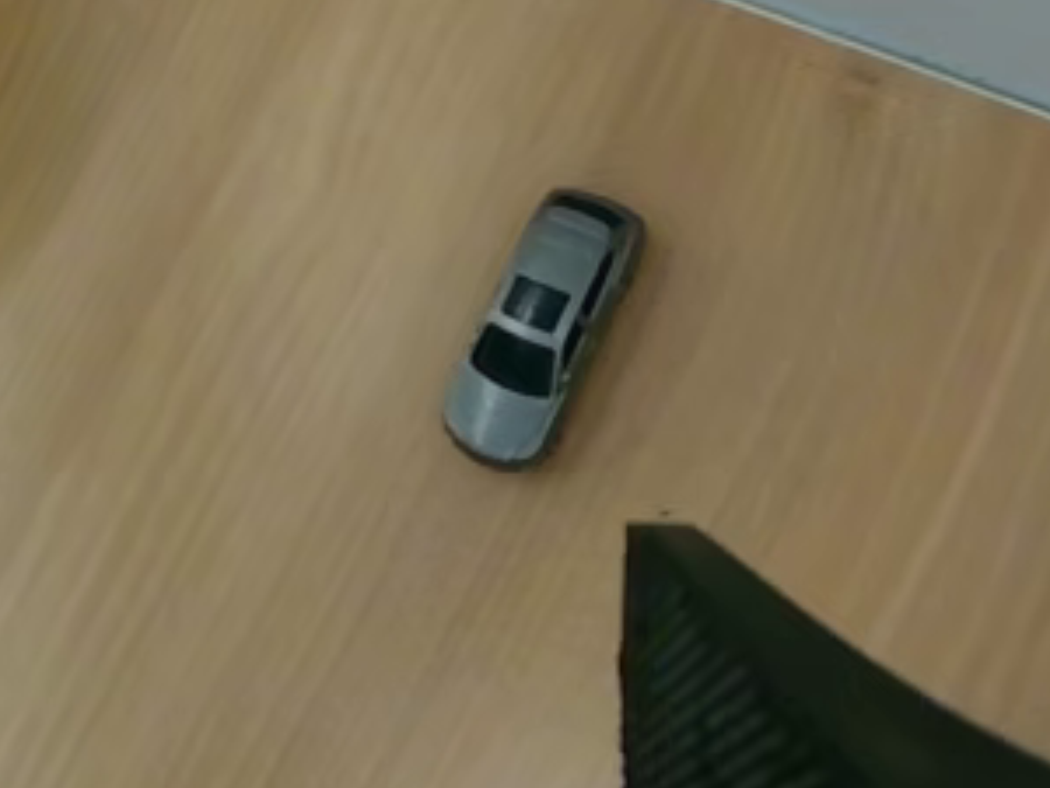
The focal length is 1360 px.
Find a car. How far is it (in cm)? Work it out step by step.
Position in the image: (579, 246)
Endpoints: (480, 456), (604, 197)
Span in the image = √((604 - 480)² + (456 - 197)²) = 287 px
Actual span ≈ 6.6 cm
Depth = focal length × actual span / span in the image = 1360 × 6.6 / 287 = 31.3 cm
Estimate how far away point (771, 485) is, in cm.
30.2
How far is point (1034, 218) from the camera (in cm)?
30.5
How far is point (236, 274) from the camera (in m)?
0.351
